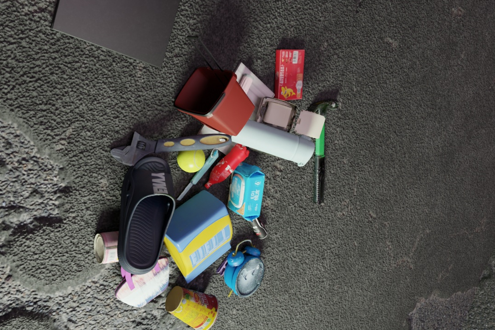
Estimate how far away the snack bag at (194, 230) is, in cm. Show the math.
Opposite edges: (170, 254), (226, 208)
Real size across the view ~ 18.2 cm
Size in the image = sqrt((226 - 170)**2 + (254 - 208)**2) = 72 px
Focal length ~ 420 px
Depth = focal length * real size / size in the image = 420 * 18.2 / 72 = 106.2 cm
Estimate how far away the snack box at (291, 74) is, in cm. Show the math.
Opposite edges: (289, 49), (287, 100)
Real size across the view ~ 13.7 cm
Size in the image = sqrt((289 - 287)**2 + (100 - 49)**2) = 51 px
Depth = focal length * real size / size in the image = 420 * 13.7 / 51 = 112.8 cm
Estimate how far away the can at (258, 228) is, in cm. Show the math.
Opposite edges: (252, 220), (264, 238)
Real size across the view ~ 6.3 cm
Size in the image = sqrt((264 - 252)**2 + (238 - 220)**2) = 22 px
Depth = focal length * real size / size in the image = 420 * 6.3 / 22 = 120.3 cm
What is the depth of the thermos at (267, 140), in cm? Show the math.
Opposite edges: (241, 130), (312, 155)
Real size across the view ~ 18.7 cm
Size in the image = sqrt((312 - 241)**2 + (155 - 130)**2) = 75 px
Depth = focal length * real size / size in the image = 420 * 18.7 / 75 = 104.7 cm
